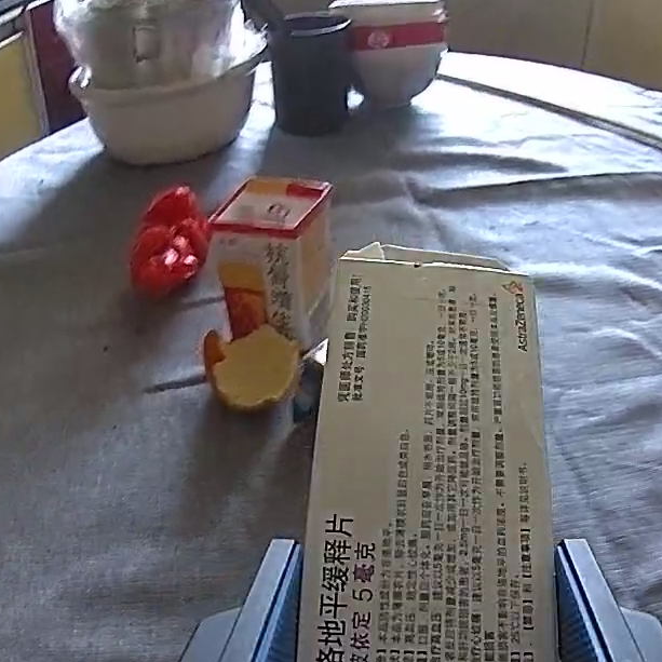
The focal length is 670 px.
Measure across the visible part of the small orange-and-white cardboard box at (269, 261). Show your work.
Real size ≈ 7.8 cm
Edges: (269, 177), (269, 323)
Apparent size = 323 − 177 = 146 px
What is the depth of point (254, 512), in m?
0.29
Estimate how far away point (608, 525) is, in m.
0.29
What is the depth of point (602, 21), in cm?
141.8
